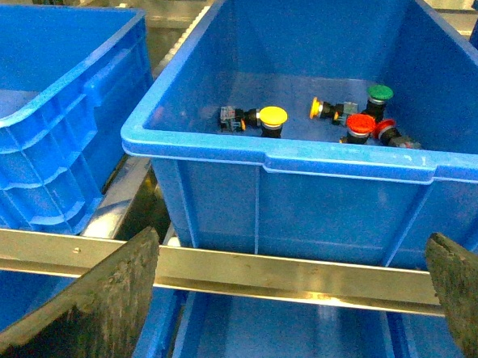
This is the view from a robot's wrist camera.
The fingertips would draw even with the blue bin at (306, 195) after a forward move of 0.148 meters.
Measured from the fingertips, the red cap at (361, 124) is 0.417 meters away.
The camera sees the yellow button at (273, 115) at a depth of 0.456 meters.
In the photo, the blue bin at (306, 195) is found to the right of the gripper.
